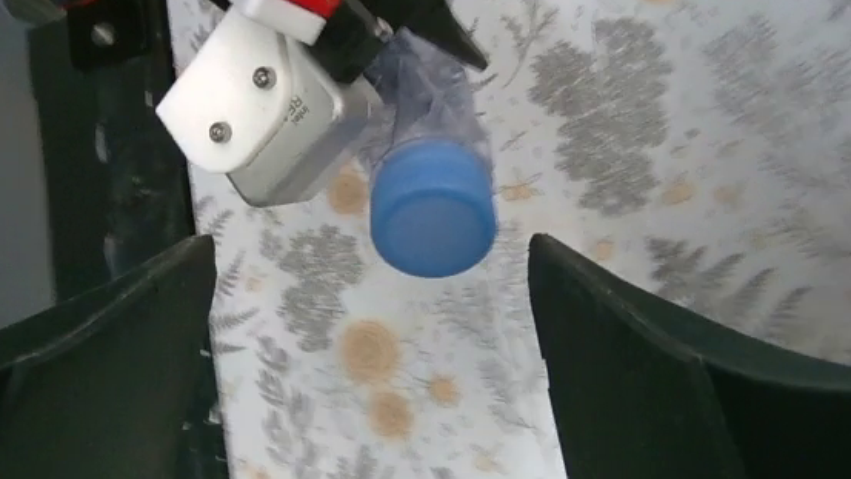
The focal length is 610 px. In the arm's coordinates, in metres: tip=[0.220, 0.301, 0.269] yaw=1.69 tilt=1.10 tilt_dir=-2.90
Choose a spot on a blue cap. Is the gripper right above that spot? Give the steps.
Blue cap: pixel (434, 208)
Where the gripper would land: (372, 250)
Error right in the image ≈ 0.017 m
Error up in the image ≈ 0.009 m
Image right, in the arm's axes = (cos(yaw), sin(yaw)) = (cos(1.69), sin(1.69)) = (-0.119, 0.993)
Image up, in the arm's axes = (-sin(yaw), cos(yaw)) = (-0.993, -0.119)
Move = error right * image right + error up * image up = 0.017 * (-0.119, 0.993) + 0.009 * (-0.993, -0.119) = (-0.011, 0.016) m
Target = tip + move = (0.220, 0.301) + (-0.011, 0.016) = (0.209, 0.317) m
Length of the move = sqrt((-0.011)^2 + 0.016^2) = 0.019 m
Lined up (within 0.02 m)? 0.019 < 0.02, so yes
